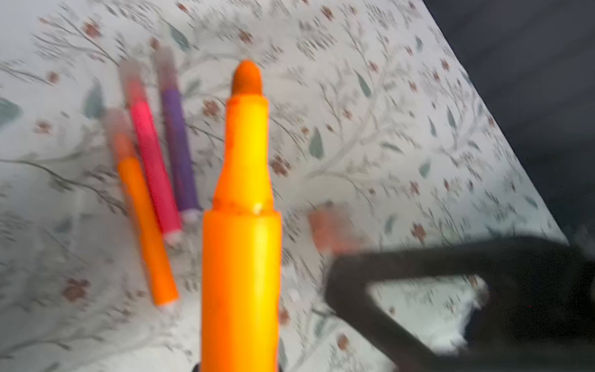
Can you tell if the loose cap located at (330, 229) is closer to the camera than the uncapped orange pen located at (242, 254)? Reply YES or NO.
NO
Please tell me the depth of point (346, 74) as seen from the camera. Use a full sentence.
Relative to the camera, point (346, 74) sits at a depth of 0.383 m.
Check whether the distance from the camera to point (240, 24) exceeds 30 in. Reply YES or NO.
NO
